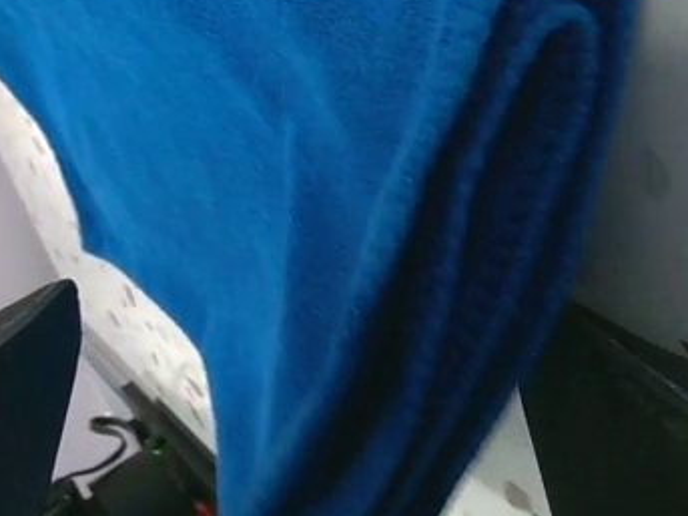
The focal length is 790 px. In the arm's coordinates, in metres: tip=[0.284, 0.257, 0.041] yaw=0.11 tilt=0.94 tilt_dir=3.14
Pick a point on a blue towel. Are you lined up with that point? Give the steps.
Blue towel: pixel (319, 95)
Spot straight below the gripper: (435, 221)
Gap right in the picture ≈ -0.015 m
Gap up in the picture ≈ 0.031 m
Picture right, in the arm's axes = (cos(yaw), sin(yaw)) = (cos(0.11), sin(0.11)) = (0.994, 0.110)
Picture up, in the arm's axes = (-sin(yaw), cos(yaw)) = (-0.110, 0.994)
Move = gap right · picture right + gap up · picture up = -0.015 · (0.994, 0.110) + 0.031 · (-0.110, 0.994) = (-0.018, 0.029) m
Goal = tip + move = (0.284, 0.257) + (-0.018, 0.029) = (0.266, 0.286) m
Length of the move = √((-0.018)² + 0.029²) = 0.034 m
Lined up (within 0.02 m)? 0.034 ≥ 0.02, so no
